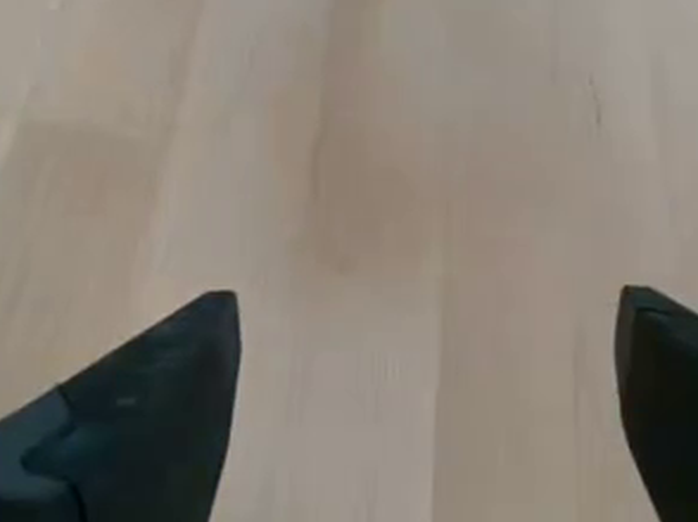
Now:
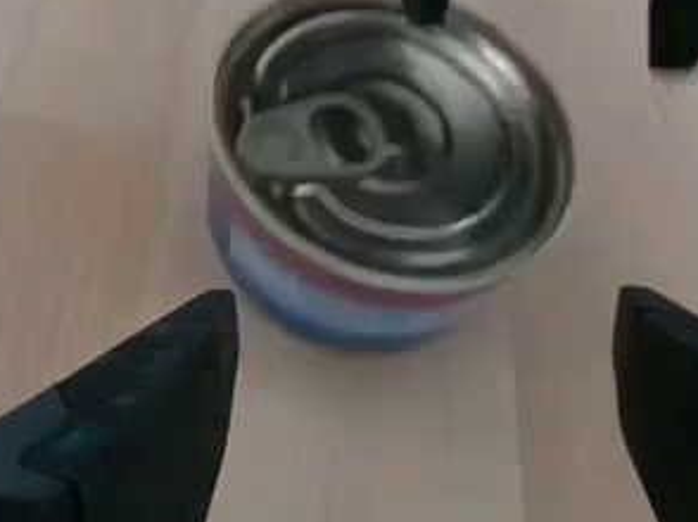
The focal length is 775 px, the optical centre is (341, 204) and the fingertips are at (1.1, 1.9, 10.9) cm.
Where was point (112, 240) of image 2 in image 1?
[115, 230]
